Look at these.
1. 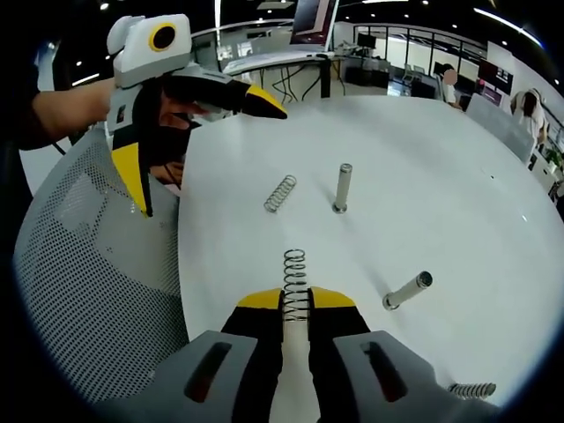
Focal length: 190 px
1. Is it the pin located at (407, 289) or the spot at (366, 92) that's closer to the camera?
pin located at (407, 289)
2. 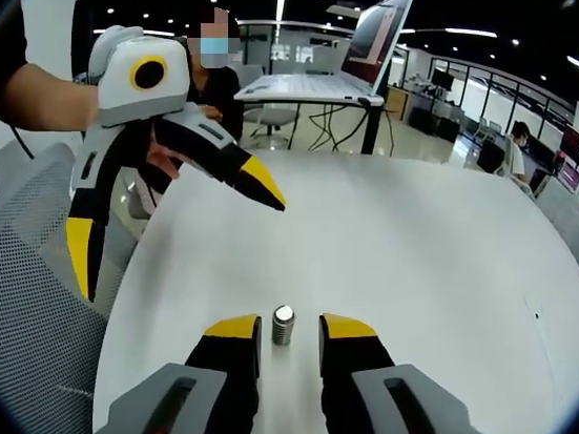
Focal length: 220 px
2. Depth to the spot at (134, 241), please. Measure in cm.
24.6
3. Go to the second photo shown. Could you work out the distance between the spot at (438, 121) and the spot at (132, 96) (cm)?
527.9
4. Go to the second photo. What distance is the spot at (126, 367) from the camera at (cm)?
12.5
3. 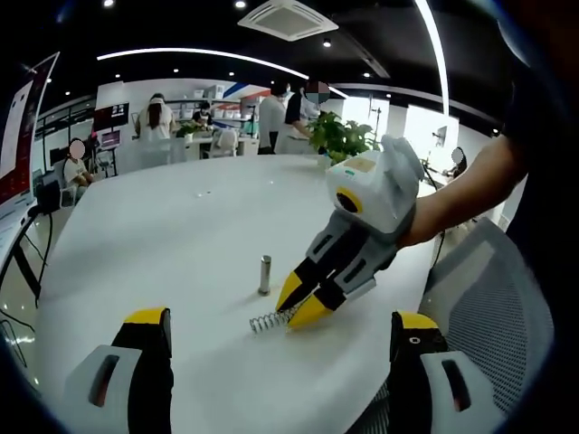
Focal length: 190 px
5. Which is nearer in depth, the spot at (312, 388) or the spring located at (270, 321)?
spot at (312, 388)
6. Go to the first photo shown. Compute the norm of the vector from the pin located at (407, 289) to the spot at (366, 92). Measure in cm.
456.5
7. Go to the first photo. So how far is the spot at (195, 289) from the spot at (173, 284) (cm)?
4.1
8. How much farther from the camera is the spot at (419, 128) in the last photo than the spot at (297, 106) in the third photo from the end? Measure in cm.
305.0
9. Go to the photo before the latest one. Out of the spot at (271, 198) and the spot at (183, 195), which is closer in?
spot at (271, 198)
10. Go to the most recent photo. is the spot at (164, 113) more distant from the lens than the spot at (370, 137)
yep
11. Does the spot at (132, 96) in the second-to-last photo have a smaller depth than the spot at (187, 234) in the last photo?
yep
